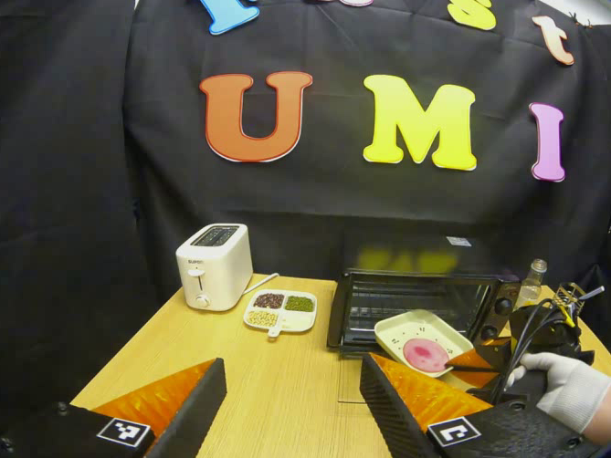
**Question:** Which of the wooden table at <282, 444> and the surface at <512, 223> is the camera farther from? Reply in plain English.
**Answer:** the surface at <512, 223>

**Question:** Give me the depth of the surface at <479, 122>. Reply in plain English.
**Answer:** Maybe 68.4 centimetres.

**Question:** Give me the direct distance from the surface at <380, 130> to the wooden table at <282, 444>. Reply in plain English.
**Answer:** My estimate is 78.8 centimetres.

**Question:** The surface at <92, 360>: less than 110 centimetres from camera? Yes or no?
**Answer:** yes

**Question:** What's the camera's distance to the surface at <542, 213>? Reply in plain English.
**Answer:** I'd estimate 71.6 centimetres.

